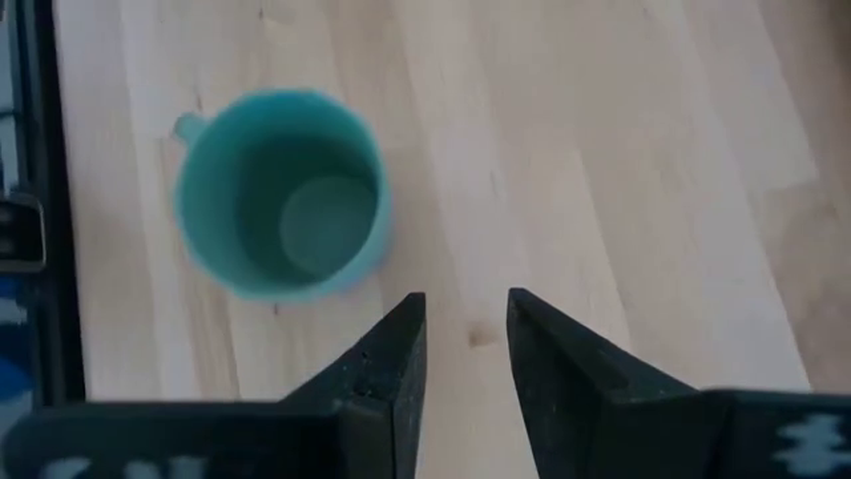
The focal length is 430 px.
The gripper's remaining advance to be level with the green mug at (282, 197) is 15.4 centimetres.
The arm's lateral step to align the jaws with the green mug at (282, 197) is 9.6 centimetres to the left.
